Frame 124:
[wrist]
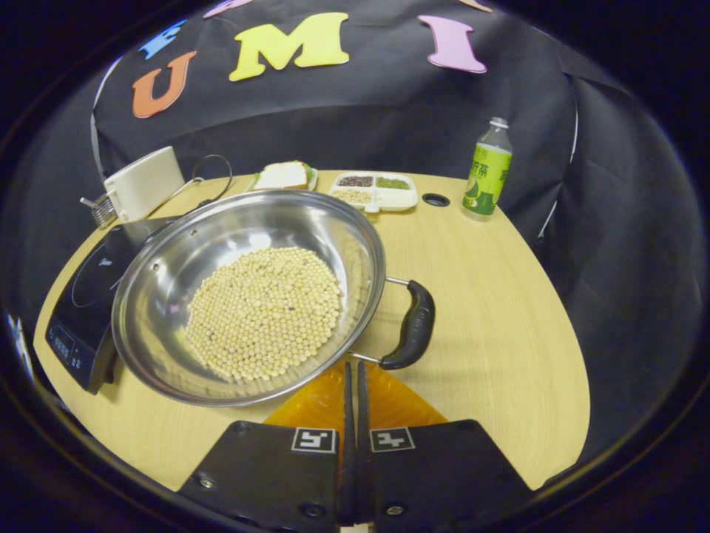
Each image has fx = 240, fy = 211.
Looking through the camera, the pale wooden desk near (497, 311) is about 23 centimeters away.
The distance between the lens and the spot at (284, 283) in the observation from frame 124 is 24 centimeters.
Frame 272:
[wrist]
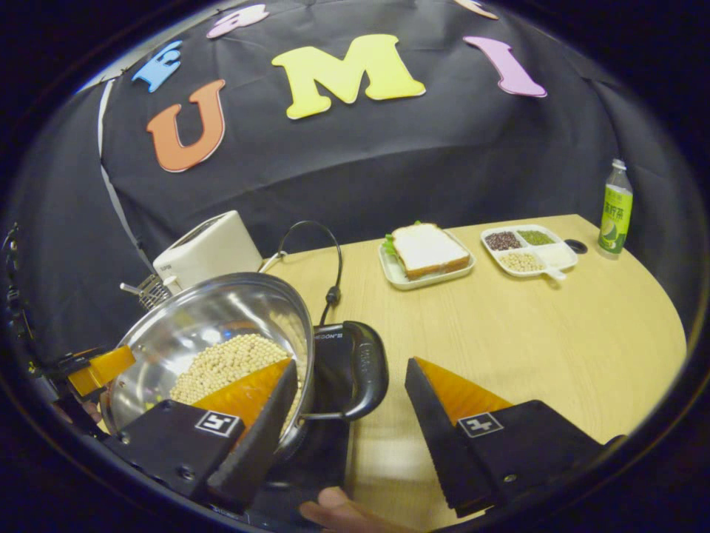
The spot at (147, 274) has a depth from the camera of 49 centimeters.
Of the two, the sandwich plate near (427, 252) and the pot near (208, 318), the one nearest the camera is the pot.
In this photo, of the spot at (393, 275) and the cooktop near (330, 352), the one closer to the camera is the cooktop near (330, 352).
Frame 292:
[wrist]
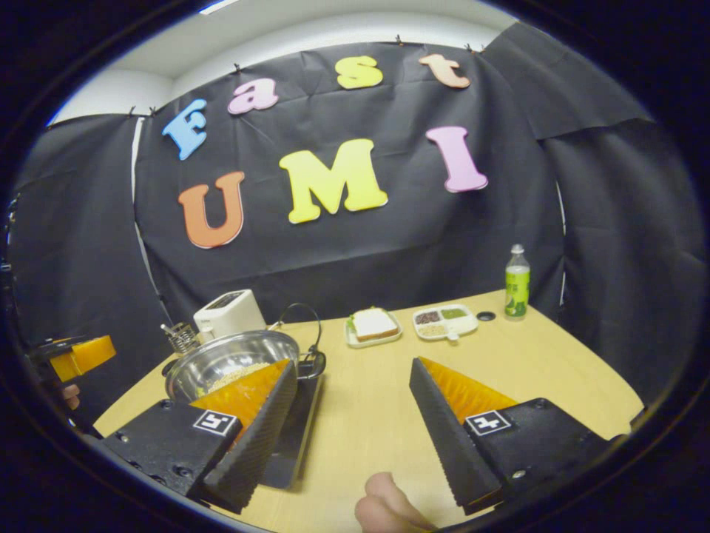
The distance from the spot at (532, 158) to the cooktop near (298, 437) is 121 centimeters.
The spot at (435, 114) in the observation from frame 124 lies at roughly 52 centimeters from the camera.
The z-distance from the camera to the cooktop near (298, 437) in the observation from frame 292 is 24 centimeters.
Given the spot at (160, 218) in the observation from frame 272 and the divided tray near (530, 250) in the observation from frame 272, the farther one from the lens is the spot at (160, 218) in the observation from frame 272.
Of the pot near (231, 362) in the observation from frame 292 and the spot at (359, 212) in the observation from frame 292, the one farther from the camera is the spot at (359, 212) in the observation from frame 292.
